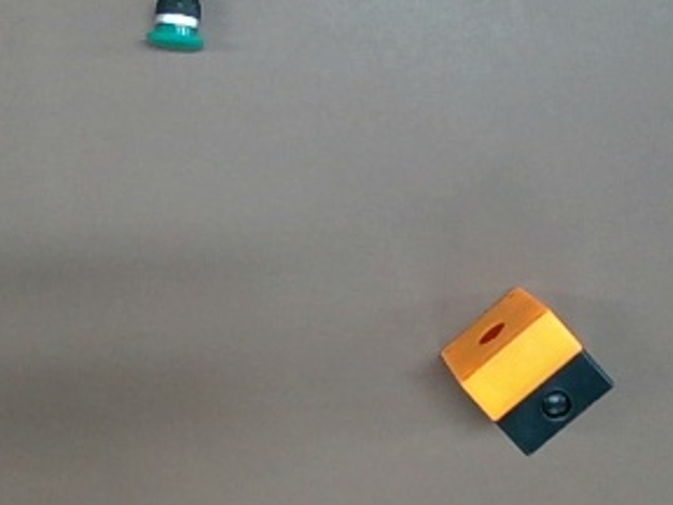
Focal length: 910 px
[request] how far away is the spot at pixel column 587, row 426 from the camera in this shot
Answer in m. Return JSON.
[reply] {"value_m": 0.665}
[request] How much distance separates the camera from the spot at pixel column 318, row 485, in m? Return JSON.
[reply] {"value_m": 0.659}
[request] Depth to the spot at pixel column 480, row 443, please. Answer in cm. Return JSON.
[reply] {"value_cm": 66.1}
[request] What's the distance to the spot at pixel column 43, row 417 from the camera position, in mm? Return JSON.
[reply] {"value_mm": 636}
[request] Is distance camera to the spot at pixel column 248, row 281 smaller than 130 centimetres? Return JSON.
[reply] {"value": true}
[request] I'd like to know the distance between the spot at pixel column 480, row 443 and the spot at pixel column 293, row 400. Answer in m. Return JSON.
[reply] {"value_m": 0.137}
